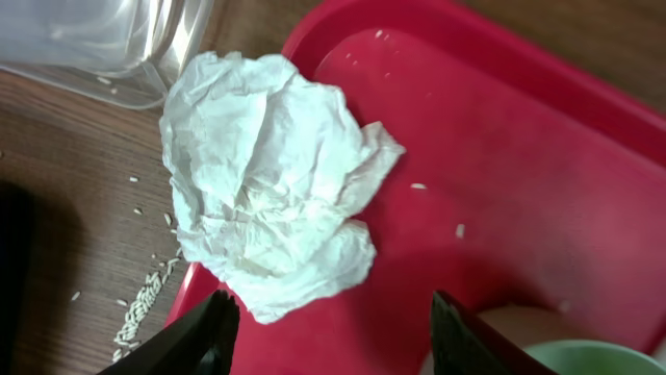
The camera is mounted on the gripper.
Along the camera's viewing axis, the crumpled white napkin seen at (270,178) is 143 millimeters out.
In the real scene, the crumpled white napkin seen at (270,178) and the surface at (568,16) are separated by 152 millimeters, point to point.
From the viewpoint of this photo, the surface at (277,79) is 137 millimeters away.
The depth of the surface at (241,315) exceeds that of the surface at (439,38) by 36 millimeters.
